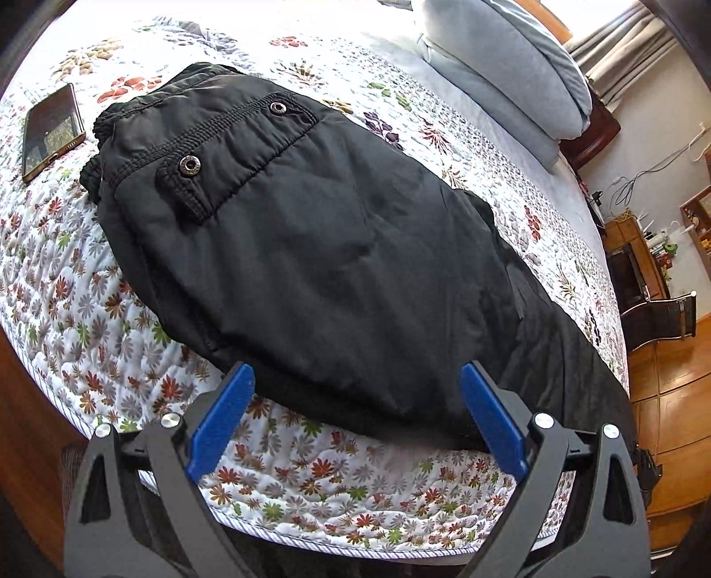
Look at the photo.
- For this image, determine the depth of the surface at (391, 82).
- 43.1 cm or so.
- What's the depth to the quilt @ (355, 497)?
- It's 14.8 cm away.
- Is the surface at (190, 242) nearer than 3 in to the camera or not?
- no
